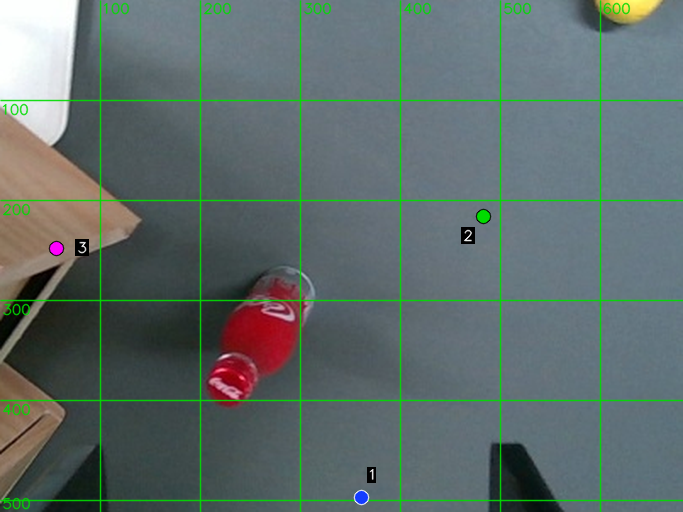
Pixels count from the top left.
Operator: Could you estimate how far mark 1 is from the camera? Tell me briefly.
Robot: I'd say 0.631 meters.
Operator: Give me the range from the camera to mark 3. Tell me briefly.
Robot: I'd estimate 0.303 meters.
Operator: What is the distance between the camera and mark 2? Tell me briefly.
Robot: The camera is 0.557 meters from mark 2.
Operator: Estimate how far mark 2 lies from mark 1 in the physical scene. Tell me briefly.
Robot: 0.293 meters or so.
